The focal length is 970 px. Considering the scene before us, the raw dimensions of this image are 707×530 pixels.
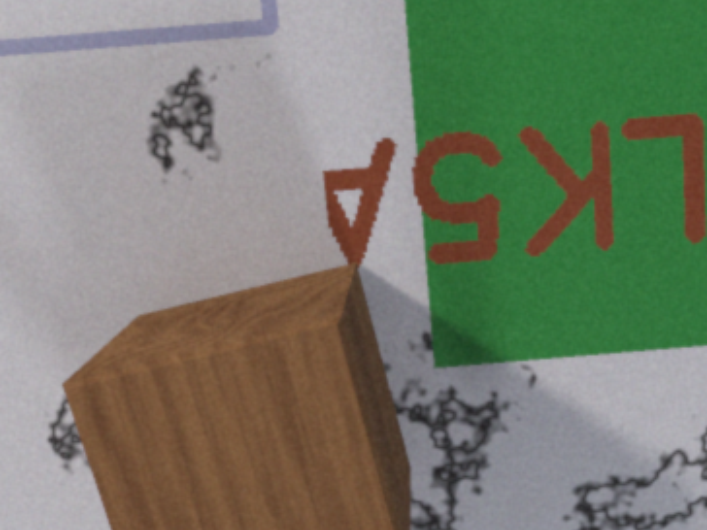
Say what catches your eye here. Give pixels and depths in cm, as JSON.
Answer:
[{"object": "block", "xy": [247, 449], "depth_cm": 16.6}]

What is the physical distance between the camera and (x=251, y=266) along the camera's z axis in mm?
209

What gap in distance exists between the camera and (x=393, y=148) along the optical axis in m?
0.202

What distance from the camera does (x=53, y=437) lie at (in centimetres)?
21.9

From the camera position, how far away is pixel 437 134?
201 mm

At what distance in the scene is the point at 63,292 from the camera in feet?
0.696

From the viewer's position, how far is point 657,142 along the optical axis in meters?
0.198

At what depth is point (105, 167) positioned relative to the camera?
206 mm
